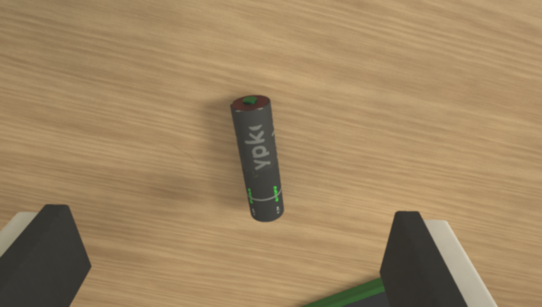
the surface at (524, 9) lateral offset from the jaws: Right by 9.0 centimetres.
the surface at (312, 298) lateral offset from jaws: Right by 3.2 centimetres.
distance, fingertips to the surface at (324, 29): 7.3 centimetres.
